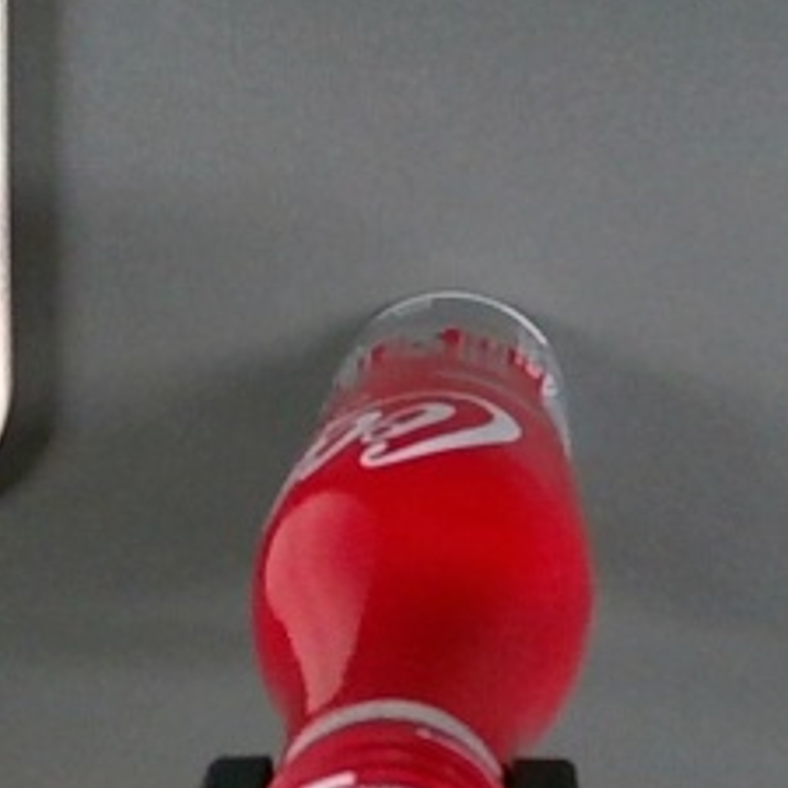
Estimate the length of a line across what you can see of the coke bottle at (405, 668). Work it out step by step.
Physical size ≈ 4.4 cm
Endpoints: (260, 668), (579, 668)
Size in the image = 579 - 260 = 319 px
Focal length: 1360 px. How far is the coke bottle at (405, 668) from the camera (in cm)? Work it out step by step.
Distance from the camera = focal length · physical size / size in the image = 1360 · 4.4 / 319 = 18.8 cm
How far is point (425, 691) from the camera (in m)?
0.155
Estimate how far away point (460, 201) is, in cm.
29.5
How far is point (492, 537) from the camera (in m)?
0.184
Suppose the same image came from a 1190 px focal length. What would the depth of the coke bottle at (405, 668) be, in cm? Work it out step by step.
Distance from the camera = focal length · physical size / size in the image = 1190 · 4.4 / 319 = 16.4 cm
